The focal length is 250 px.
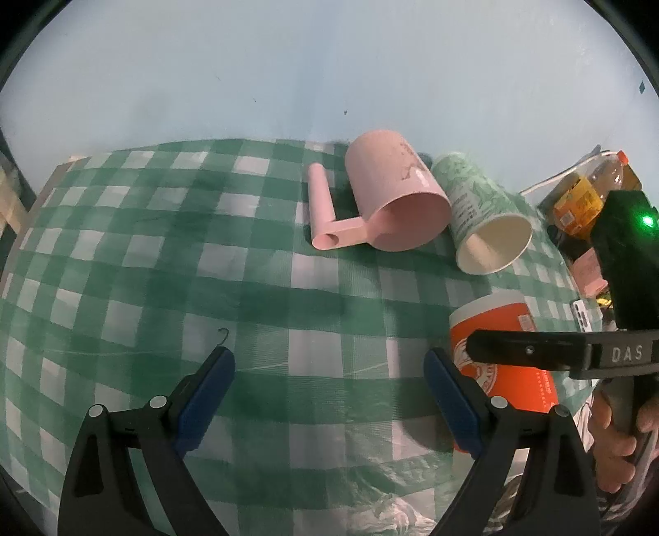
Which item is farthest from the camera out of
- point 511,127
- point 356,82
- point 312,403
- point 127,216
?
point 511,127

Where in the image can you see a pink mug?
[396,198]

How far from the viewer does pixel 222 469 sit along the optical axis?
0.360ft

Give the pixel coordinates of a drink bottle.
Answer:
(593, 190)

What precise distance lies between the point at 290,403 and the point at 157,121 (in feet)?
1.04

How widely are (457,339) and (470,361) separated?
1.9cm

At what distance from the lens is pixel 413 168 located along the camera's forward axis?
0.17m

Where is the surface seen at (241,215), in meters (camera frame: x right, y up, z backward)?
(-0.072, 0.051, -0.199)

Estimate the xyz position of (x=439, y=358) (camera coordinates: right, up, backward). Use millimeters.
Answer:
(49, -35, -99)

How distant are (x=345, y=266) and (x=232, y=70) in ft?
0.75

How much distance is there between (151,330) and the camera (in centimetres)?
13.7

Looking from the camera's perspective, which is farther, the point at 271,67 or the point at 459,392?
the point at 271,67

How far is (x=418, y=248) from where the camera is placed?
23.1 cm

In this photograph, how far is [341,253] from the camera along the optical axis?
0.20 meters

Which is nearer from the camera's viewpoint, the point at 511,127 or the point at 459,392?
the point at 459,392

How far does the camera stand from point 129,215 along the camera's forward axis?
17.0 cm

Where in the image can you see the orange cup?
(519, 386)

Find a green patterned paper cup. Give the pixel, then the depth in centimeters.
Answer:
(482, 223), 17.9 centimeters

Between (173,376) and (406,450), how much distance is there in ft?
0.54

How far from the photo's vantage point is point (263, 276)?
0.585 ft

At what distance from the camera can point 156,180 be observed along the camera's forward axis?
19.5 centimetres
